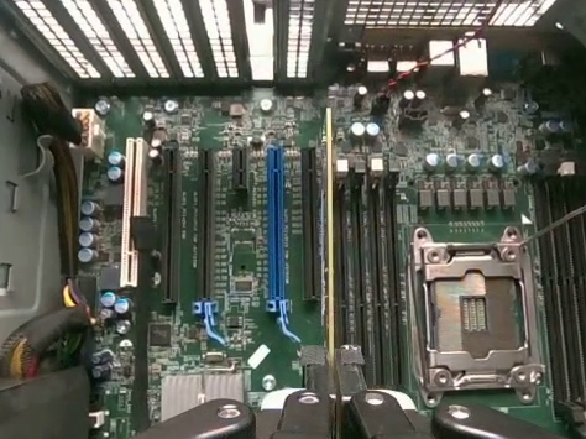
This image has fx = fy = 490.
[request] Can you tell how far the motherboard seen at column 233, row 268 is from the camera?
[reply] roughly 0.287 meters
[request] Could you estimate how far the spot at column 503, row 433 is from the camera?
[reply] roughly 0.093 meters
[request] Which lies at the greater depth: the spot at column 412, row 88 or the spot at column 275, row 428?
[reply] the spot at column 412, row 88
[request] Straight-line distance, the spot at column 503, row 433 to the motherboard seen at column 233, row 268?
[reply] roughly 0.208 meters
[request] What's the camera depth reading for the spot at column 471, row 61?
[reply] roughly 0.281 meters
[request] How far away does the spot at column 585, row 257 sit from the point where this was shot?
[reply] roughly 0.292 meters
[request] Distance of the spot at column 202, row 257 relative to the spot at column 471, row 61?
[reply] roughly 0.195 meters
